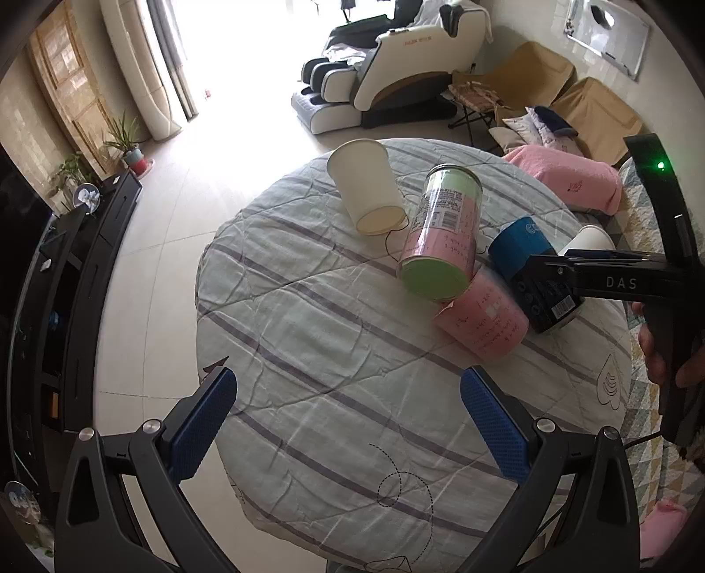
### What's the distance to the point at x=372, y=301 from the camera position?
252 mm

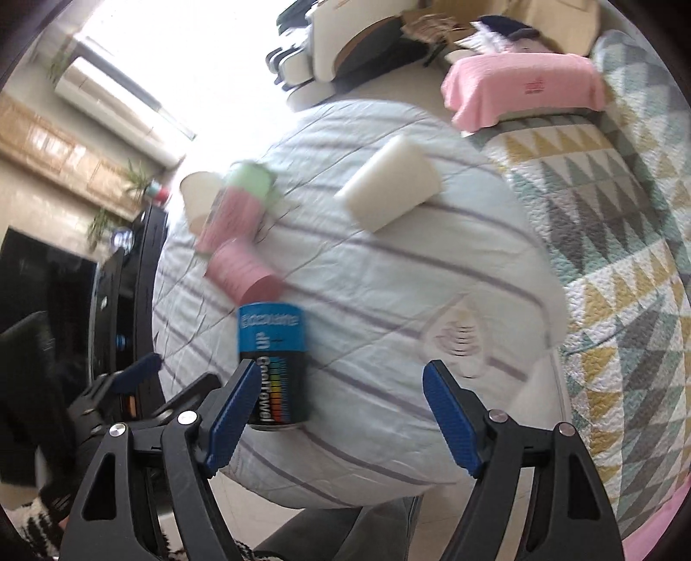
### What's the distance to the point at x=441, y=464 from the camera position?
189 mm

